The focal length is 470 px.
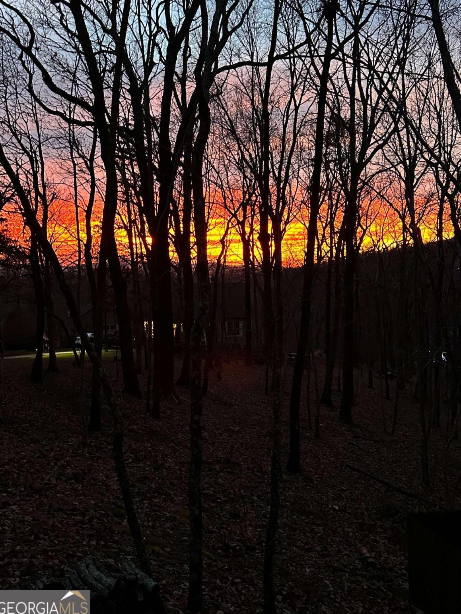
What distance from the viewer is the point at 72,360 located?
25.1 m

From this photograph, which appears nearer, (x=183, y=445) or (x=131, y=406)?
(x=183, y=445)

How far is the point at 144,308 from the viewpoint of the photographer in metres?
43.1

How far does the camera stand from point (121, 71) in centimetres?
986

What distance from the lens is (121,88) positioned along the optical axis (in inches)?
454

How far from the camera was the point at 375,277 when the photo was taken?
2714cm

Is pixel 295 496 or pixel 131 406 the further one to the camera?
pixel 131 406

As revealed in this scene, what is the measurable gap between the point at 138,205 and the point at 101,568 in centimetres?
1195

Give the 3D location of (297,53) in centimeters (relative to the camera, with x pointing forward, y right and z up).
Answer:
(970, 138, 523)

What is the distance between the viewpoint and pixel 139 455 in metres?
10.2

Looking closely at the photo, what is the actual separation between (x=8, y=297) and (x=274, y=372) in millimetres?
30028

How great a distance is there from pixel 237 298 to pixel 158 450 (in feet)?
182

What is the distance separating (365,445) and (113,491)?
9548mm

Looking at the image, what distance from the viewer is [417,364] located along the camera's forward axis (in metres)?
16.2

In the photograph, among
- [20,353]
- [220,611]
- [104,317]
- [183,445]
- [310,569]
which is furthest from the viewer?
[20,353]

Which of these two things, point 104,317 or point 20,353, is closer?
point 104,317

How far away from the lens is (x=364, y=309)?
31540mm

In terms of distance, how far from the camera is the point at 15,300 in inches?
1225

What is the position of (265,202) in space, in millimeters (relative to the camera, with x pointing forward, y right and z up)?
(7296, 540, 1619)

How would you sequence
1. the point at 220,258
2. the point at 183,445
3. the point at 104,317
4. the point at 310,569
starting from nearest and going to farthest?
the point at 310,569 → the point at 183,445 → the point at 220,258 → the point at 104,317

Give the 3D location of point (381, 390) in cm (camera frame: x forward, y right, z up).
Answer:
(2363, 755, -418)

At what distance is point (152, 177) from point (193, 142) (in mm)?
6006

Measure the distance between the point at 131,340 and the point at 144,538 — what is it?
368 inches
